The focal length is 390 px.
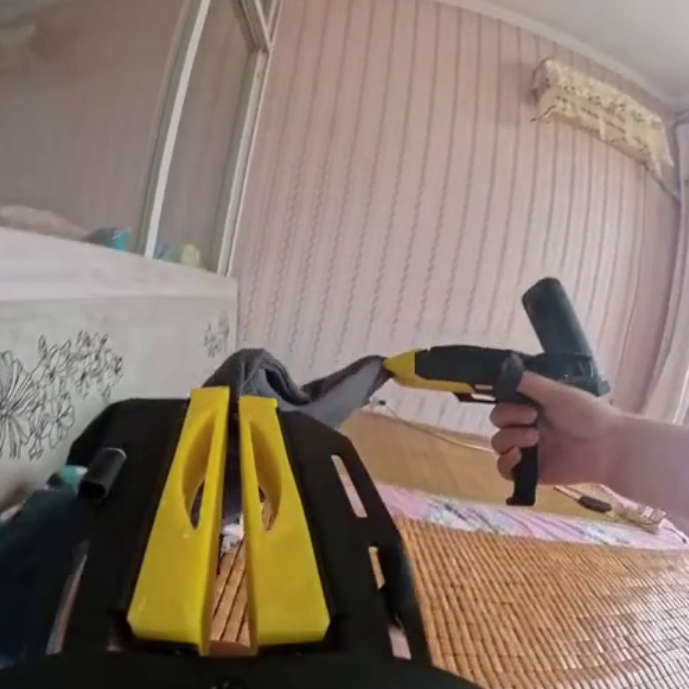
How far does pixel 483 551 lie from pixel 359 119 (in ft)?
7.54

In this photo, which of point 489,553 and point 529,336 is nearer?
point 489,553

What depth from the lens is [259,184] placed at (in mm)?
2277

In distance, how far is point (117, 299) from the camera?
72.3 centimetres

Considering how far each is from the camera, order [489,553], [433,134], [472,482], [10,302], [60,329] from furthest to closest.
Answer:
1. [433,134]
2. [472,482]
3. [489,553]
4. [60,329]
5. [10,302]

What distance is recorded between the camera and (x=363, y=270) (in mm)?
2353

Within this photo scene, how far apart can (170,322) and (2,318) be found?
0.61 meters

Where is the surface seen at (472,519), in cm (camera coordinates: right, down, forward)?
(39.8, 49.5, 107.4)

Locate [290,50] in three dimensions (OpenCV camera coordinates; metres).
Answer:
(-0.228, -1.883, 2.135)

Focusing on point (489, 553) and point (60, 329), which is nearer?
point (60, 329)

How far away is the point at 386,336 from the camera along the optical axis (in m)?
2.40

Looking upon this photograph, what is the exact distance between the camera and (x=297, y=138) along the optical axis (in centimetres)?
223.5

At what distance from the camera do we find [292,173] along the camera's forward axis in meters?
2.27

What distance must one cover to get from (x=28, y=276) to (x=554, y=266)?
2.64 m

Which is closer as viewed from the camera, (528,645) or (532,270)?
(528,645)

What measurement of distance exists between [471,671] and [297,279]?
83.94 inches

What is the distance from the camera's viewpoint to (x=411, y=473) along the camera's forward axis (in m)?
1.49

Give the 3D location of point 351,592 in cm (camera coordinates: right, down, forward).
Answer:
(0.3, 4.5, 6.3)

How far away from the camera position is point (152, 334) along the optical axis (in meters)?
0.90

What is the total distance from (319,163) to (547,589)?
2.30m

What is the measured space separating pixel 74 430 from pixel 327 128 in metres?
2.24

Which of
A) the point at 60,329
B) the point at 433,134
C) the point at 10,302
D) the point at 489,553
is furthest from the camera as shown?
the point at 433,134

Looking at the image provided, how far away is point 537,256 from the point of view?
2.34 meters
